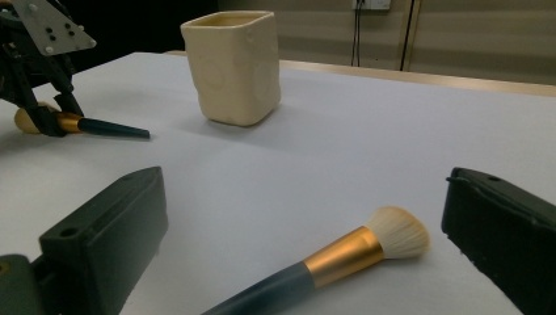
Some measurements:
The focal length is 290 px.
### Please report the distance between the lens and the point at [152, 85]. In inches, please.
18.3 inches

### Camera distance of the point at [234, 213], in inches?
8.6 inches

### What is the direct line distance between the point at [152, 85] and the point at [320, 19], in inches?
48.6 inches

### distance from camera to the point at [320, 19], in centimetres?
146.1 centimetres

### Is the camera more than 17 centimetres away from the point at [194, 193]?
yes

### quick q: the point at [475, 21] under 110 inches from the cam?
yes

